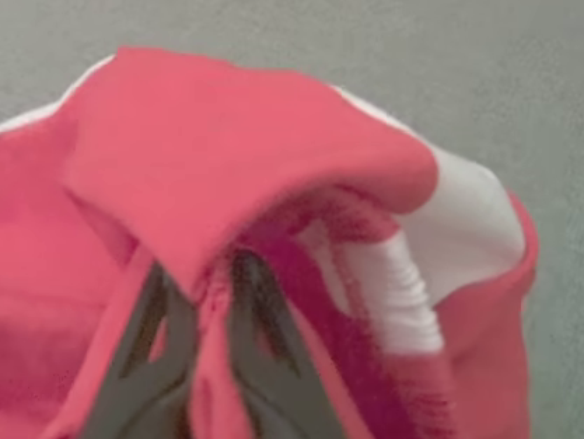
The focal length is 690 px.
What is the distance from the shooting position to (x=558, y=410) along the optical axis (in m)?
0.23

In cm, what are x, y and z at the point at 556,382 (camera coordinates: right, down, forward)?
(8.6, 5.3, 23.6)

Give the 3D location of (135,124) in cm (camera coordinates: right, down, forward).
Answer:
(-2.9, -1.8, 12.4)

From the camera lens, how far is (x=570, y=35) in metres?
0.44

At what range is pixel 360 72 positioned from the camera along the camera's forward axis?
355 mm

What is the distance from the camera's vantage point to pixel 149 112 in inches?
4.99

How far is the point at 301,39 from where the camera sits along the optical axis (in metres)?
0.37

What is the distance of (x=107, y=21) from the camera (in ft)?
1.19

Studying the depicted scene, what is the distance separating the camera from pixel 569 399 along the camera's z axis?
23.2cm

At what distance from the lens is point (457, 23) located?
422 millimetres

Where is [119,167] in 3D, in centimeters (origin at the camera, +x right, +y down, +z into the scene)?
(-2.9, -0.9, 11.2)

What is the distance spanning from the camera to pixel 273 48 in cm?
35.9
